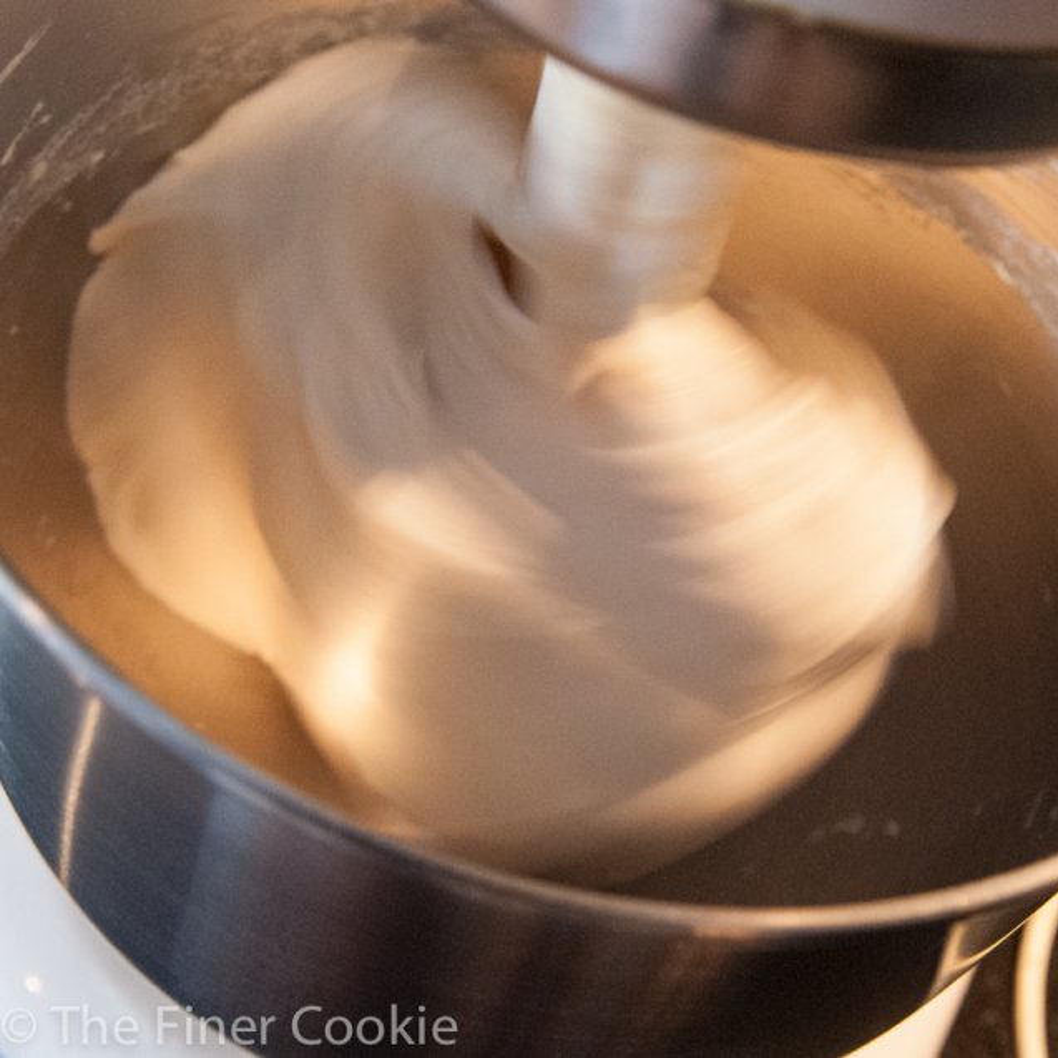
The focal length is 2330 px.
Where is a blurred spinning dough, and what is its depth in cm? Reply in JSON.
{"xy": [487, 480], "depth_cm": 40.1}
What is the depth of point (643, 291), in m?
0.393
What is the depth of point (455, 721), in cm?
39.2
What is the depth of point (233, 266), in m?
0.445
